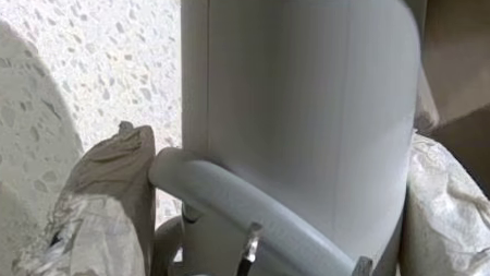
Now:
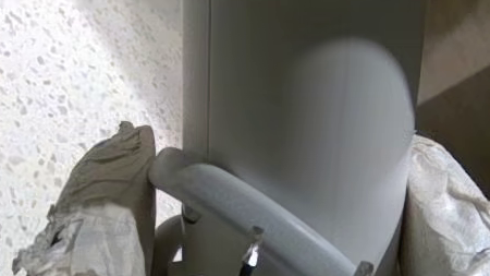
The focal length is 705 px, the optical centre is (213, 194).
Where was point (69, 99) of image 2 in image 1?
[152, 81]
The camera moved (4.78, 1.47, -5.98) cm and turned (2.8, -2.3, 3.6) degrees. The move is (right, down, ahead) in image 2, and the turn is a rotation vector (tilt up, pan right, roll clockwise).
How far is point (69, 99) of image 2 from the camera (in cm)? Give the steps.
Match in image 1: (152, 81)
Lens distortion: small
With the camera's turn undone = (152, 81) rotated by (-2.8, 2.3, -3.6) degrees = (175, 119)
Disparity in x = 175 - 69 = 106 px
Pixels from centre = 175 - 213 = -38 px
Depth = (focal length × move right - pixels from centre × move ahead) / disparity = (705 × 4.78 - (-38) × (-5.98)) / 106 = (3369.9 - 227.24) / 106 = 3142.66 / 106 = 29.6 cm
